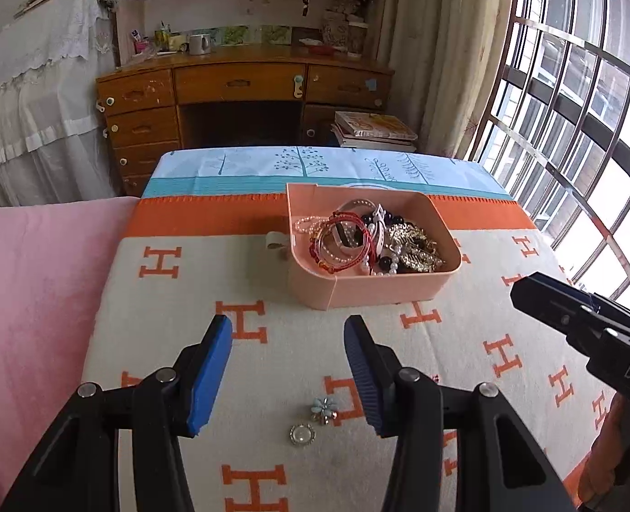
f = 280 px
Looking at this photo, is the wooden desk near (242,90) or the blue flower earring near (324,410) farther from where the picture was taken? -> The wooden desk
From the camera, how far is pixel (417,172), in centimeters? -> 46.0 cm
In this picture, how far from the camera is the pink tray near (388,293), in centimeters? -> 25.6 cm
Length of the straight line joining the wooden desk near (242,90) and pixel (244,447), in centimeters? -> 105.3 cm
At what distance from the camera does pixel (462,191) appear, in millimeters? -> 441 mm
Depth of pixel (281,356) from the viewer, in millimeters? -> 224 mm
